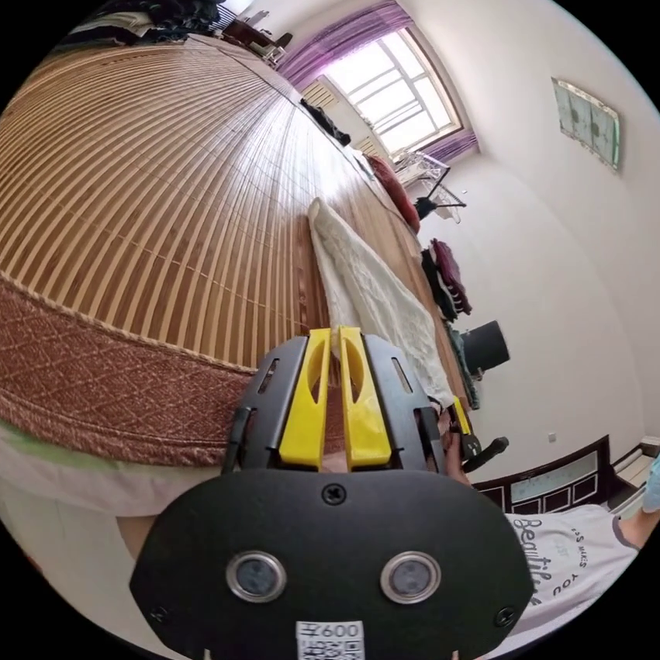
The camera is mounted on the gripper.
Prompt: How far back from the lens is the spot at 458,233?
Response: about 14.4 ft

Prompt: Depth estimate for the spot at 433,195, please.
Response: about 13.1 ft

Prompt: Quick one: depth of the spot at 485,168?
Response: about 12.9 ft

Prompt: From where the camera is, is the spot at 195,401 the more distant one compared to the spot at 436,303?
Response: no

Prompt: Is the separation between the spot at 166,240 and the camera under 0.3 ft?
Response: no

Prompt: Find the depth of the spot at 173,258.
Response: about 0.6 ft

